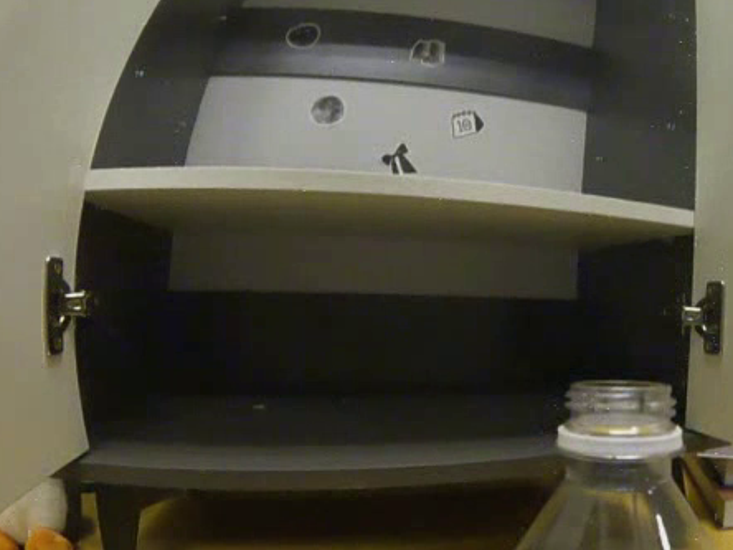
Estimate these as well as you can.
The distance between the camera and point (x=469, y=380) comes out to 61.1 cm.
The distance between the camera and point (x=250, y=329) comes out to 59.9 cm.
The distance between the camera and point (x=225, y=443) comes out to 40.4 cm.
The distance between the camera and point (x=393, y=421) comes out to 47.7 cm.
The distance between the camera and point (x=486, y=68) comes out to 62.6 cm.
The distance between the camera and point (x=393, y=403) comes out to 55.1 cm.
Along the camera's viewing axis, point (x=524, y=360) is 61.6 cm out.
